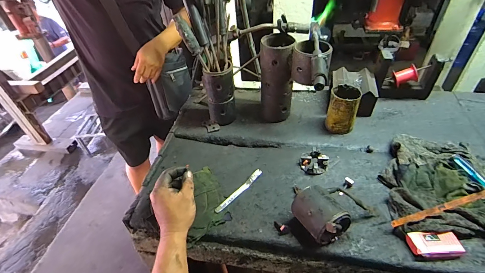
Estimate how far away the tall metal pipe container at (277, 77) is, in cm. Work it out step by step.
Edges: (278, 33), (273, 122)
True size: about 24.9 cm
Size in the image = sqrt((278 - 273)^2 + (122 - 33)^2) = 89 px
Focal length: about 260 px
Depth = focal length * true size / size in the image = 260 * 24.9 / 89 = 72.7 cm
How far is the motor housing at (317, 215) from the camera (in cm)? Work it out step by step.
Edges: (299, 189), (340, 235)
True size: about 12.0 cm
Size in the image = sqrt((340 - 299)^2 + (235 - 189)^2) = 62 px
Depth = focal length * true size / size in the image = 260 * 12.0 / 62 = 50.3 cm
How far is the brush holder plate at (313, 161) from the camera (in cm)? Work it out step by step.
Edges: (301, 154), (325, 171)
True size: about 7.4 cm
Size in the image = sqrt((325 - 301)^2 + (171 - 154)^2) = 29 px
Depth = focal length * true size / size in the image = 260 * 7.4 / 29 = 66.3 cm
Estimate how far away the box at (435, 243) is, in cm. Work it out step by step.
Edges: (407, 245), (462, 245)
True size: about 9.9 cm
Size in the image = 462 - 407 = 55 px
Depth = focal length * true size / size in the image = 260 * 9.9 / 55 = 46.8 cm
